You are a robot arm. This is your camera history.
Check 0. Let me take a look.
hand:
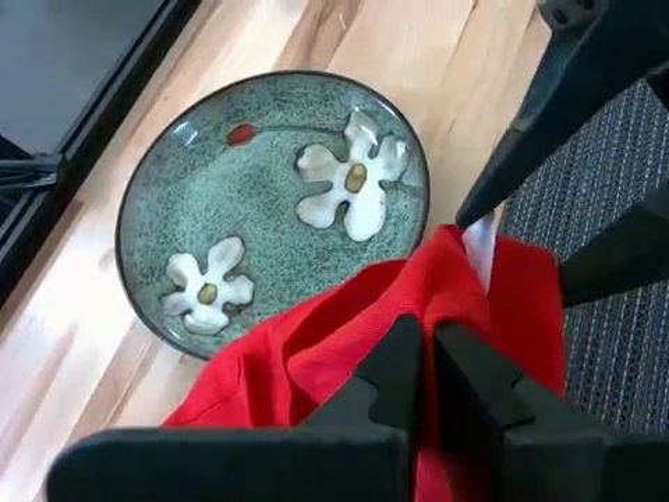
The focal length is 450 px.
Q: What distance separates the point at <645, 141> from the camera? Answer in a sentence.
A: In this image, the depth of the point at <645, 141> is roughly 27.8 centimeters.
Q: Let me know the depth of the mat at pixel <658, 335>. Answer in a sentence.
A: The distance between the lens and the mat at pixel <658, 335> is 23.4 centimeters.
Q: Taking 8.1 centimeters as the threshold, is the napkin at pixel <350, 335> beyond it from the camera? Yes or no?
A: yes
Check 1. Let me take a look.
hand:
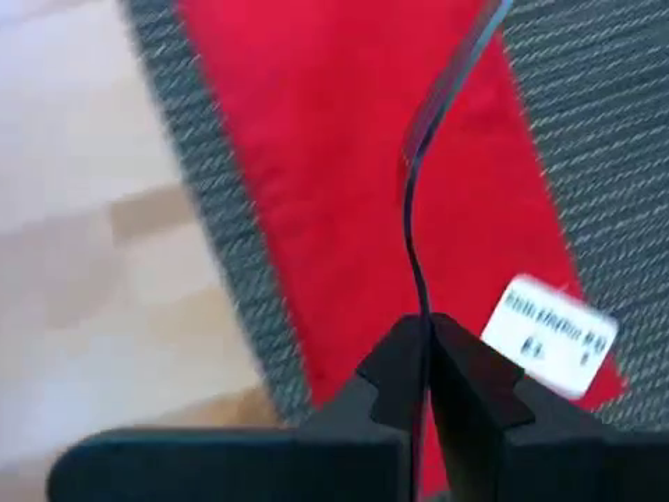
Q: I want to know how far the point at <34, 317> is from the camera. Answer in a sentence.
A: In this image, the depth of the point at <34, 317> is roughly 20.1 centimeters.
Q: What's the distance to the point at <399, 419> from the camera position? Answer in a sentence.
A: The image puts the point at <399, 419> at a depth of 5.9 centimeters.
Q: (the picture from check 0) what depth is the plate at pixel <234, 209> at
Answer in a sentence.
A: The plate at pixel <234, 209> is at a depth of 32.1 centimeters.
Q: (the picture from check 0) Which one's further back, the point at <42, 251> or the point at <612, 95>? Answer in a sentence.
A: Comparing the point at <612, 95> and the point at <42, 251>, the more distant object is the point at <42, 251>.
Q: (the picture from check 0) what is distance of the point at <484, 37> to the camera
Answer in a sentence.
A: The distance between the lens and the point at <484, 37> is 34.0 centimeters.
